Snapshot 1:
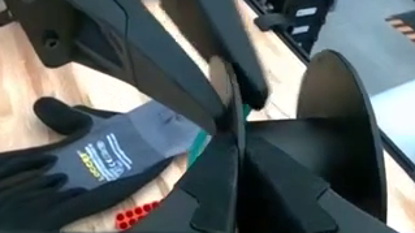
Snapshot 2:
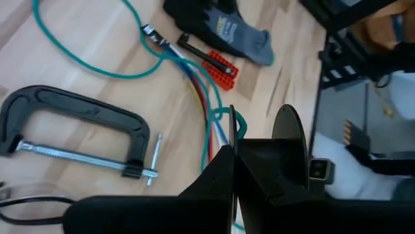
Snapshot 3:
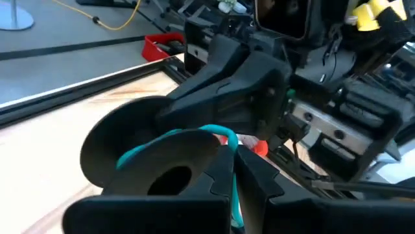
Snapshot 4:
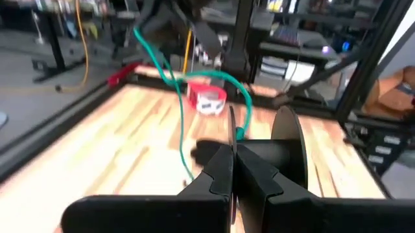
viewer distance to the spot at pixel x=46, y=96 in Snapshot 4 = 212.7 cm
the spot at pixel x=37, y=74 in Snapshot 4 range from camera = 251.0 cm
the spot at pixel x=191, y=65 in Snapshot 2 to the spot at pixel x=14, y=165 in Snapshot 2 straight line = 25.5 cm
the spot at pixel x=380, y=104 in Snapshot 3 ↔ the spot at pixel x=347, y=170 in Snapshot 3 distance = 4.6 cm
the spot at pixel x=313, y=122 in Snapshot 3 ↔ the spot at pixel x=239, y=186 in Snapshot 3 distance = 7.6 cm
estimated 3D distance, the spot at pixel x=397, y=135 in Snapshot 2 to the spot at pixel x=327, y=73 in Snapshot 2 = 266.5 cm
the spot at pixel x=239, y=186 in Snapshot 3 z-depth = 8.8 cm
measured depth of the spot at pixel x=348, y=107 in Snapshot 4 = 64.6 cm
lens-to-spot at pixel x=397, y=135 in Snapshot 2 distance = 257.7 cm
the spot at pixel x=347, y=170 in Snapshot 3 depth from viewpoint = 12.9 cm
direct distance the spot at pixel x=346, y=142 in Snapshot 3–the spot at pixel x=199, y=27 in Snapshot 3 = 14.6 cm
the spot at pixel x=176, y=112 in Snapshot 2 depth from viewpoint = 32.2 cm
